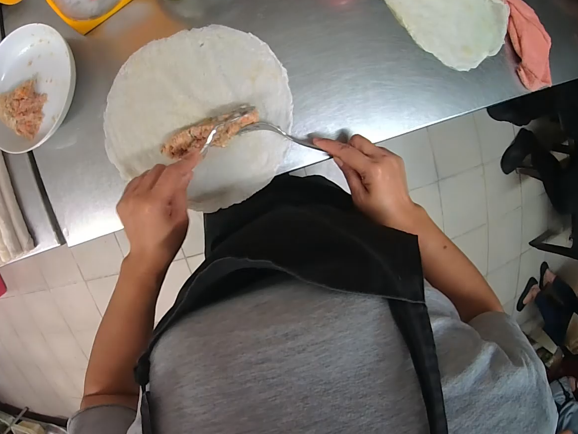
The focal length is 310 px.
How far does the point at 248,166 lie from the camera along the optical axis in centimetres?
39.0

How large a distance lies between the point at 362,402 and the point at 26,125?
0.52 m

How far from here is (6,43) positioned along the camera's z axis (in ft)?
0.83

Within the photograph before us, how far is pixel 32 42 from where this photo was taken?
0.936 ft

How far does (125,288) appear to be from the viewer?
303 mm

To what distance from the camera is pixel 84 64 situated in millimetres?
332

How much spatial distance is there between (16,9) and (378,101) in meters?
0.63

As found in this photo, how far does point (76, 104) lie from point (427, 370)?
50.9 centimetres

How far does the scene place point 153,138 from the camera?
0.37 meters

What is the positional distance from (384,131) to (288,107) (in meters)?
0.14

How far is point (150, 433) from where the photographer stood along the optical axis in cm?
15.7

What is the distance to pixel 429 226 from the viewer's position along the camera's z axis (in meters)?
0.36

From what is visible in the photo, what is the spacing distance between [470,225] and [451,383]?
58.30 inches

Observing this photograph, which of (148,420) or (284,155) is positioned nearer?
(148,420)

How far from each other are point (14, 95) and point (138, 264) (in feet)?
1.09

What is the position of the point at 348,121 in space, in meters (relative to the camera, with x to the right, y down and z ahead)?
(0.084, -0.124, 0.390)

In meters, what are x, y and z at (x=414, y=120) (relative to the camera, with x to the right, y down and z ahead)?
(0.185, -0.129, 0.396)

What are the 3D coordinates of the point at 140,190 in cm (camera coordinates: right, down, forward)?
(-15.1, -2.7, 28.7)

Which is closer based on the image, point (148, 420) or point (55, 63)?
point (148, 420)

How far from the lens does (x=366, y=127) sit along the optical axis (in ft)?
1.29

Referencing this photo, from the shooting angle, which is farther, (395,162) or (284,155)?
(284,155)
